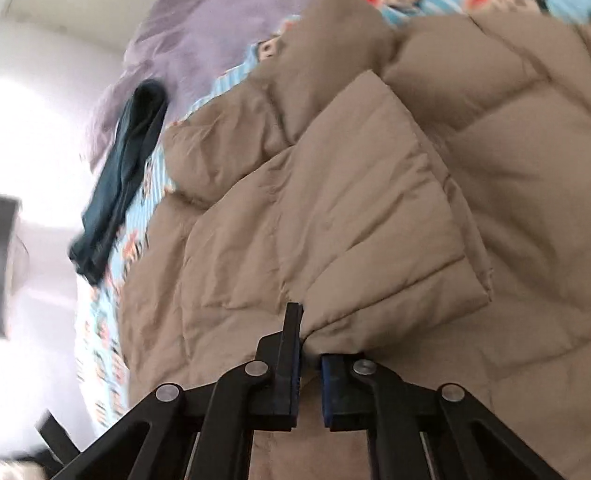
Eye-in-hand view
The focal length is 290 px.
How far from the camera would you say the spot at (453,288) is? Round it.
8 centimeters
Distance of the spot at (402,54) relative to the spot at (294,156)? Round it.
9 centimeters
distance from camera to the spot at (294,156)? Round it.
16 centimeters
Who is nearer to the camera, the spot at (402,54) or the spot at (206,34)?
The spot at (402,54)
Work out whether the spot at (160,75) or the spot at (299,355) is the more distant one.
The spot at (160,75)
